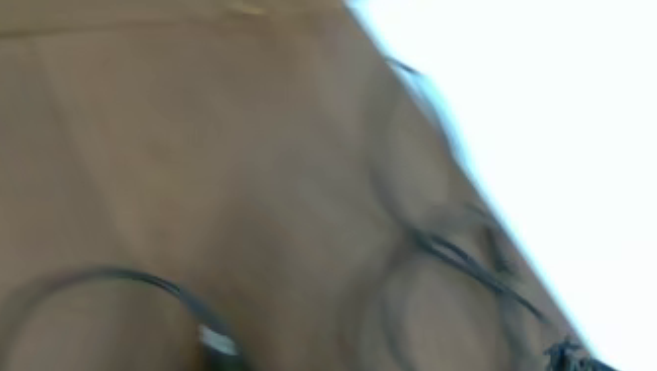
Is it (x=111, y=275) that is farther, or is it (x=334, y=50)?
(x=334, y=50)

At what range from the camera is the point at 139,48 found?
486mm

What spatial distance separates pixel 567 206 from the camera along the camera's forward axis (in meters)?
0.582

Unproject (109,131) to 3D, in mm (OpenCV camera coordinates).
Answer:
(-153, -38, 432)

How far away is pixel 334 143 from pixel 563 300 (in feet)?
0.827

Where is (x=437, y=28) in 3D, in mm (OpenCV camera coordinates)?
(100, -149, 623)

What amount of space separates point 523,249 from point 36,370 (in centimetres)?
44.5

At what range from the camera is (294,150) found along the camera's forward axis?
522 mm

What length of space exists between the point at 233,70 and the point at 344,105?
0.111m

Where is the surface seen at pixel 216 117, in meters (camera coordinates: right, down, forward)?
(-0.089, -0.053, 0.494)

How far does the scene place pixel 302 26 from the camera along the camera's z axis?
614mm

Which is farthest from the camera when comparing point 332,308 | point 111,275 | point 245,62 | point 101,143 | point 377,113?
point 377,113

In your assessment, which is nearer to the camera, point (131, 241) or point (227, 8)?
point (131, 241)

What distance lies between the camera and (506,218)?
62.4 centimetres

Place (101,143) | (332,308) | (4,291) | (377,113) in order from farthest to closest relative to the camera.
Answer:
1. (377,113)
2. (332,308)
3. (101,143)
4. (4,291)

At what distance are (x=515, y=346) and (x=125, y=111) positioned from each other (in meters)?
0.365

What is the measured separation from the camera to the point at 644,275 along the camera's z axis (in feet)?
1.813

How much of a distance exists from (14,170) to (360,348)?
26.2 cm

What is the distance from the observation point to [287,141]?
52.3cm

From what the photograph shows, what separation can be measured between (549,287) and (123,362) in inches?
15.92

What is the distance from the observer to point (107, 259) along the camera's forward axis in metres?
0.384

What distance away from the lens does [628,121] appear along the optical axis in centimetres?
53.3

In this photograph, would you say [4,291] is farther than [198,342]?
No
